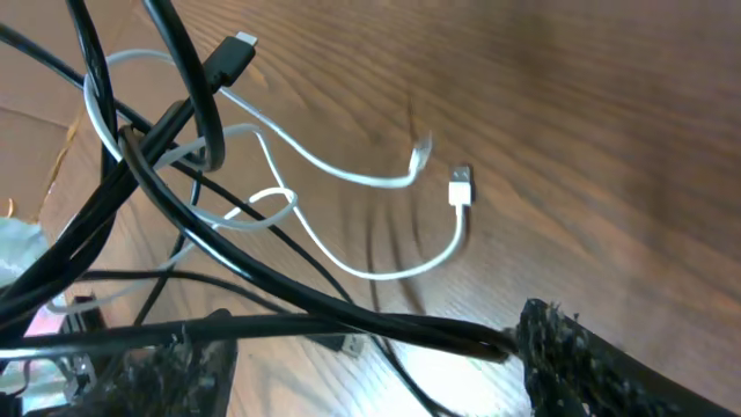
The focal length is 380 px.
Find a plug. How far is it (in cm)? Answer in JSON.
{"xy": [459, 187], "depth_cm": 25.4}
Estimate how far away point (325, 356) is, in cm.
29.0
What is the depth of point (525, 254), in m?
0.224
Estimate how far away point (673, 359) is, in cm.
17.7
